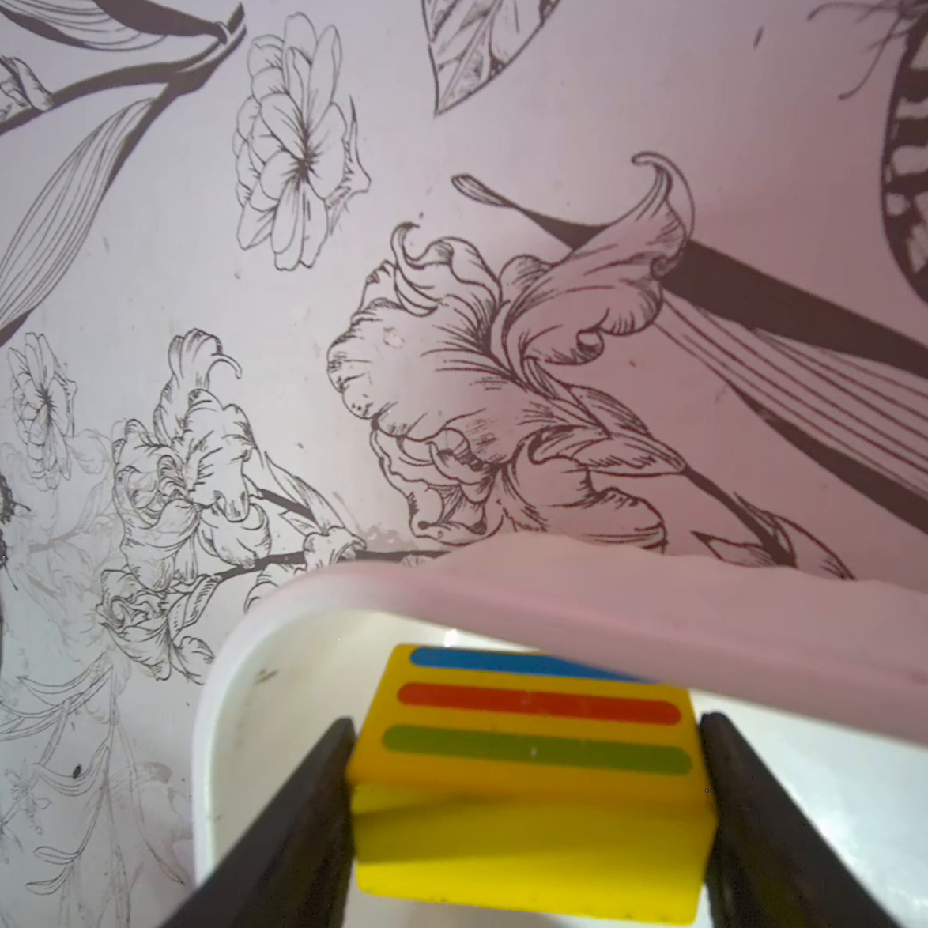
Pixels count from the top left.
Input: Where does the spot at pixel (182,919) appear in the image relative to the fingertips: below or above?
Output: below
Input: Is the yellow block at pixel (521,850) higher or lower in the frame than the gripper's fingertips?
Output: lower
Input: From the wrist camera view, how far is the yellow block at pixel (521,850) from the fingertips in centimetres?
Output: ~1.6 centimetres
